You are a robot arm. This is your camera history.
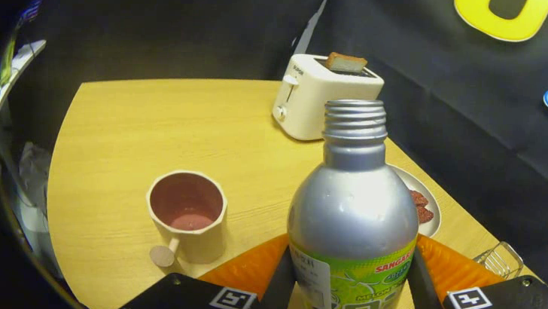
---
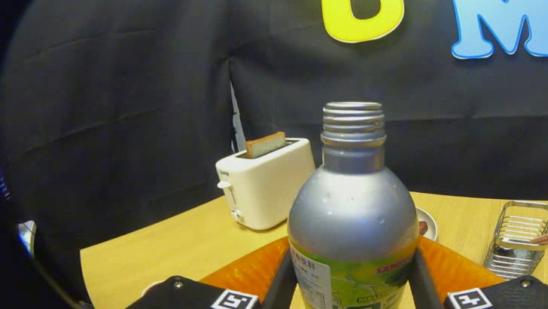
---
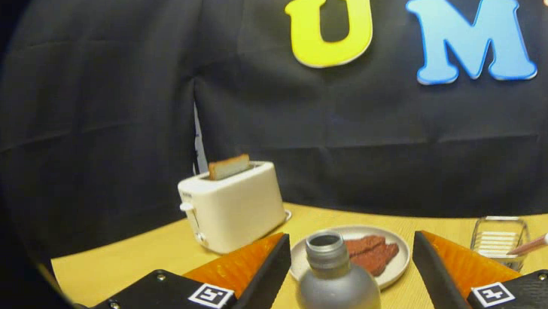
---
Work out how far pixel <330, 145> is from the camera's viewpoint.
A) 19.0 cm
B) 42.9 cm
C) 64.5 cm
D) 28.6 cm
C

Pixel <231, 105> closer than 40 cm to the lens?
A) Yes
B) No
B

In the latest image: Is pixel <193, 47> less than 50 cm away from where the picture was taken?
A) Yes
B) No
B

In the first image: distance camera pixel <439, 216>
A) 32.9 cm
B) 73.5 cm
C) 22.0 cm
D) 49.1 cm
A

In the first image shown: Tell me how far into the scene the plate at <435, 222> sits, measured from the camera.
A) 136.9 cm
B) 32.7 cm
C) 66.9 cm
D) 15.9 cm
B

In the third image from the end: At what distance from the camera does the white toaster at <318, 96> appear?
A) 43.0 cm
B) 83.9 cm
A

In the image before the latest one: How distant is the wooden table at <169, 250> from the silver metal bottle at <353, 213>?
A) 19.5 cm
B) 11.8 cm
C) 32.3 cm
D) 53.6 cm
D

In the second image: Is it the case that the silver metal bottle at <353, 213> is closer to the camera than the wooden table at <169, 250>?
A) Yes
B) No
A

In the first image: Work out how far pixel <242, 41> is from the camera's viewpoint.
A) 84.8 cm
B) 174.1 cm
A

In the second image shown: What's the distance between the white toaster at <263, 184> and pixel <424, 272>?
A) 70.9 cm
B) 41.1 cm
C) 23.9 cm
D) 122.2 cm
B

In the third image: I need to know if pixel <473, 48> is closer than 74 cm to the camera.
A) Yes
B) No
A

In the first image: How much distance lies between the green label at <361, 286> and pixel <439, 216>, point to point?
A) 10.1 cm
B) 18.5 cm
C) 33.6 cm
C

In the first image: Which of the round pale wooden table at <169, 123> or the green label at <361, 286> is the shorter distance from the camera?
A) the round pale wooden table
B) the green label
B

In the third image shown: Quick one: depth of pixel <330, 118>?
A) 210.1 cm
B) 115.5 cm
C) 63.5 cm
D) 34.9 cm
C

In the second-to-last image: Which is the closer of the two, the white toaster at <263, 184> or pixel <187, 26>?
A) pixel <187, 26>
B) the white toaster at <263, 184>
B

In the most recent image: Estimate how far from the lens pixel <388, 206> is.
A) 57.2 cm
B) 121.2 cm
A

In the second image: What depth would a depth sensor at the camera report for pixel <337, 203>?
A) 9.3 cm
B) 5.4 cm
A

